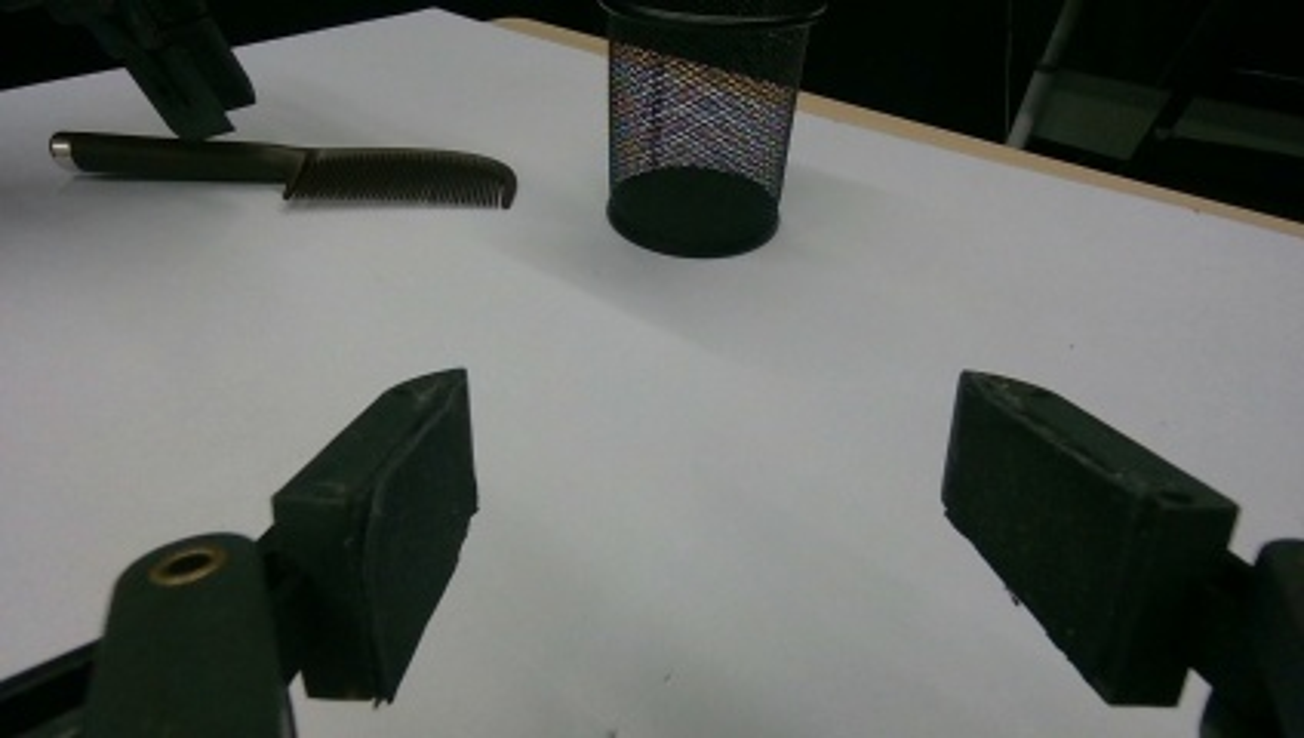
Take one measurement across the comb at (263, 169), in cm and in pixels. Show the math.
Actual span ≈ 21.6 cm
Edges: (52, 159), (513, 181)
Span in the image = sqrt((513 - 52)^2 + (181 - 159)^2) = 462 px
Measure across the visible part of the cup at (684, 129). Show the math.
Actual span ≈ 7.4 cm
Edges: (610, 129), (788, 129)
Span in the image = 788 - 610 = 178 px
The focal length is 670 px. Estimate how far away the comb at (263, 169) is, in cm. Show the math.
Depth = focal length * actual span / span in the image = 670 * 21.6 / 462 = 31.3 cm
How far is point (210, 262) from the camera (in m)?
0.278
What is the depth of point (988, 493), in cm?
8.8
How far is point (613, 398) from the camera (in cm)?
22.7
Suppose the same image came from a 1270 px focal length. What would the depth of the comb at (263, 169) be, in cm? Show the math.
Depth = focal length * actual span / span in the image = 1270 * 21.6 / 462 = 59.4 cm
